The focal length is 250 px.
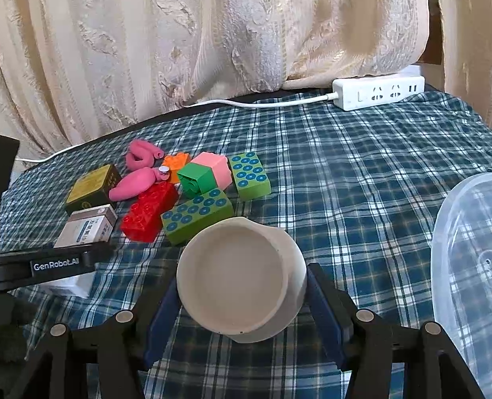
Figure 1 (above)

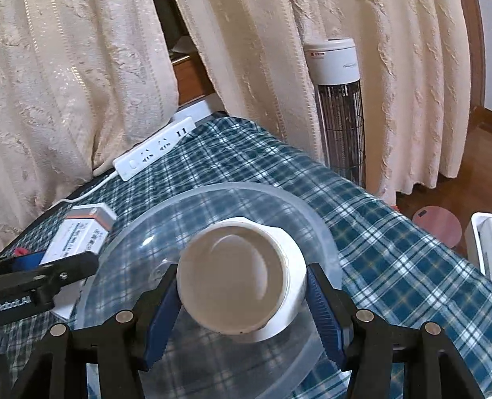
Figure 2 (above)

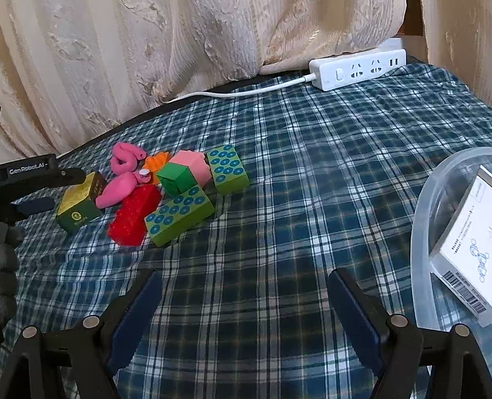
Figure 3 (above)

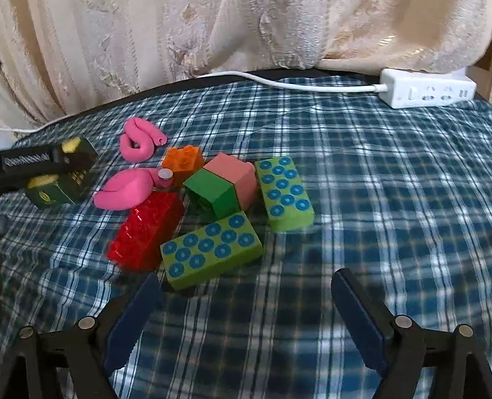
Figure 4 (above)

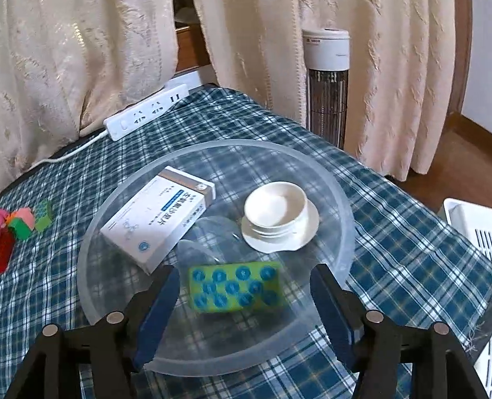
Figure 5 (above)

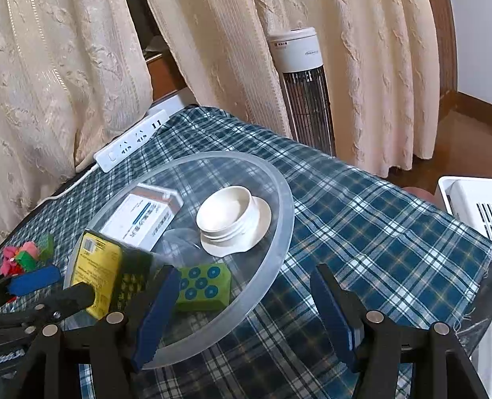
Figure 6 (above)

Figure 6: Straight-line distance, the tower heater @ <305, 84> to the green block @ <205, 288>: 53.3 cm.
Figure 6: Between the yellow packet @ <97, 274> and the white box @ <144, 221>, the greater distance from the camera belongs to the white box.
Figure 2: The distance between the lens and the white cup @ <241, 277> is 10.2 cm.
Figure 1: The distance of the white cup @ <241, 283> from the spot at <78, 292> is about 15.6 cm.
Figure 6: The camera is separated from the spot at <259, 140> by 31.2 cm.
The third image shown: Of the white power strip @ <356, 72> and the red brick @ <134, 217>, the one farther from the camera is the white power strip.
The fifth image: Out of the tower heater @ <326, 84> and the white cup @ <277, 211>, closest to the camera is the white cup.
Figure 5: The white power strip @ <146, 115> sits 43.1 cm from the camera.
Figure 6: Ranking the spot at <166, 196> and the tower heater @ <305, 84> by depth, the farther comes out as the tower heater @ <305, 84>.
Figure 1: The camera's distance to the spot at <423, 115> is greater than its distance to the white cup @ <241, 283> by 17.4 cm.
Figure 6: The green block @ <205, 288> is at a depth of 15.5 cm.
